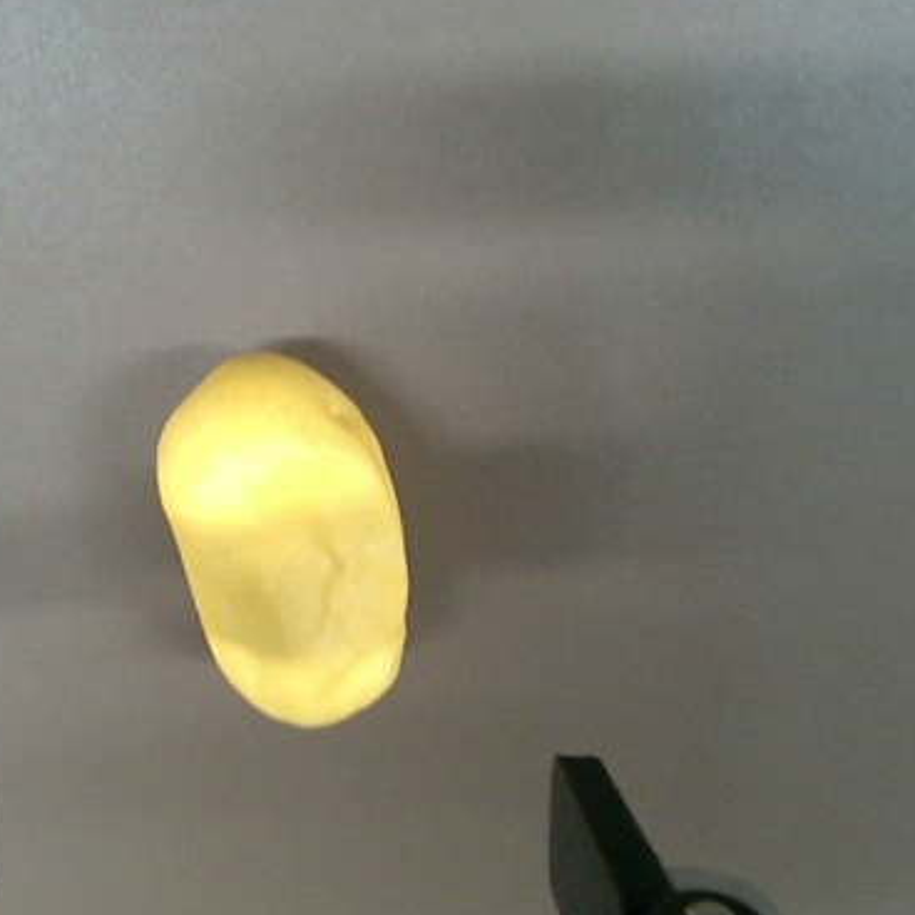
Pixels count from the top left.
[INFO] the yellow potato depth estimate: 8.2in
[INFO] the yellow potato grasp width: 2.0in
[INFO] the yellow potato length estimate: 3.5in
